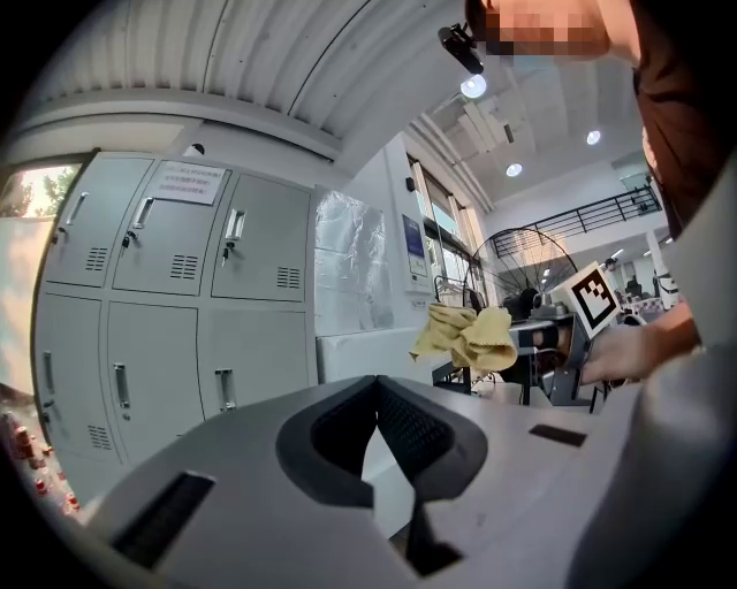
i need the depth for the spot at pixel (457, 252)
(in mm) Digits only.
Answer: 3489
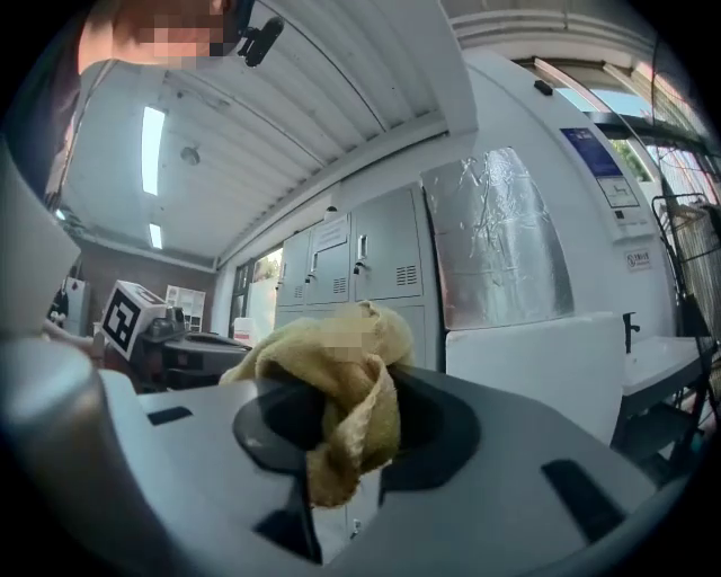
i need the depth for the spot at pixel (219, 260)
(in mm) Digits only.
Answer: 3954
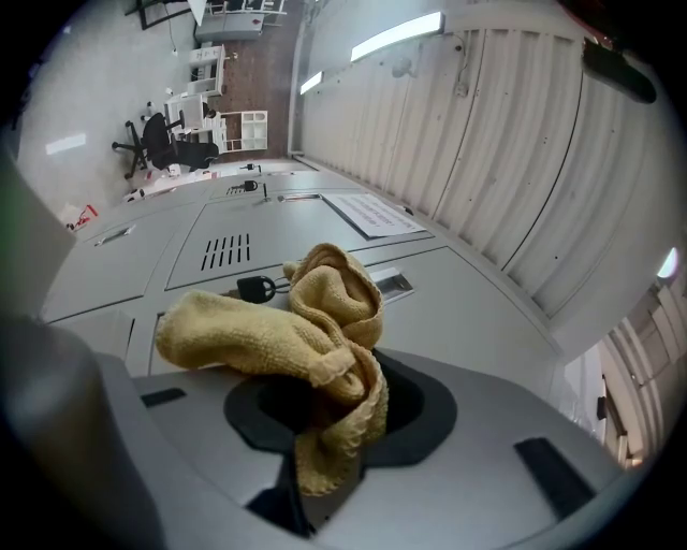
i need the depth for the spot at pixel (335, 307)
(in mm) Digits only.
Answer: 93
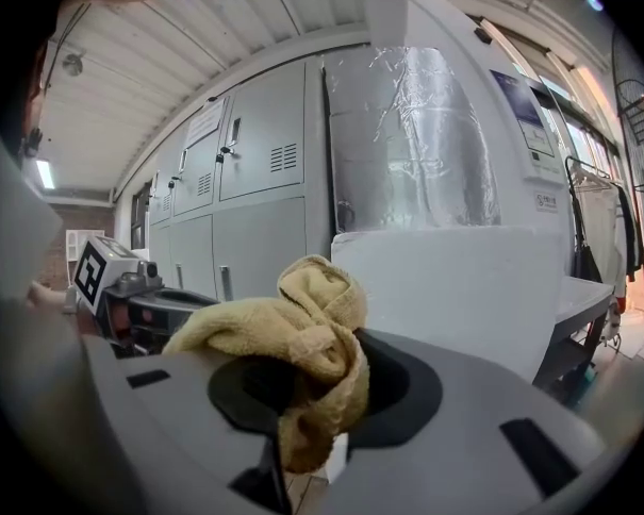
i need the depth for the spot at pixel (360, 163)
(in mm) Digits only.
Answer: 354
